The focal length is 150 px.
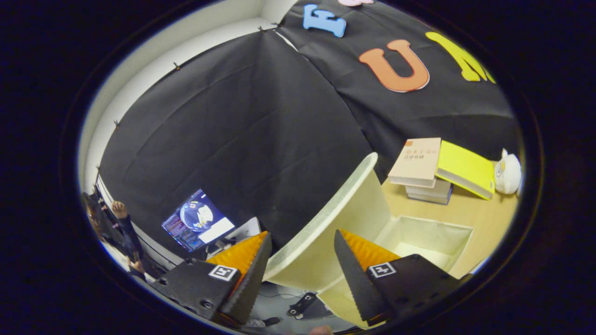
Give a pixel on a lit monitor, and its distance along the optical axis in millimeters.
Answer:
[197,219], 546 millimeters

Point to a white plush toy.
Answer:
(508,173)

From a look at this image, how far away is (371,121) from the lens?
2.638ft

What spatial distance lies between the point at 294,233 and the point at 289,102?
916 millimetres

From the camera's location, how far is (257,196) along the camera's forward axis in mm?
811

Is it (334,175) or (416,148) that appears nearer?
(416,148)

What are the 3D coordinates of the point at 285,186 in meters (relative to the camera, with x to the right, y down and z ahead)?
(-0.093, 0.099, 0.838)

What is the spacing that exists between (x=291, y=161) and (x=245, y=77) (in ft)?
2.14

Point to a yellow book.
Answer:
[465, 170]

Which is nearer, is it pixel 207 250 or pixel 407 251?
pixel 407 251

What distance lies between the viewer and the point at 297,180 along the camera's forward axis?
0.85 meters

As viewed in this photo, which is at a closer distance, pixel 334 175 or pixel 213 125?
pixel 213 125

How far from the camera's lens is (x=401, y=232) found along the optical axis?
27.6 cm

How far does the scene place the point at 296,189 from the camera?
852 millimetres

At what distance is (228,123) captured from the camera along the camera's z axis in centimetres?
69.7

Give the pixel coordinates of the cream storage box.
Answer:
[435,232]

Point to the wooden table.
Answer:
(486, 214)

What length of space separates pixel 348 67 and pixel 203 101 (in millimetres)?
864

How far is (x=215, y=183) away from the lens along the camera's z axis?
72.9 centimetres

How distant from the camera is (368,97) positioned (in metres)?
0.70

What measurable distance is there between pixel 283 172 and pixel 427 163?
695 millimetres

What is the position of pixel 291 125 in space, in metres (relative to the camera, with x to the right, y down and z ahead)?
(-0.060, -0.283, 0.785)
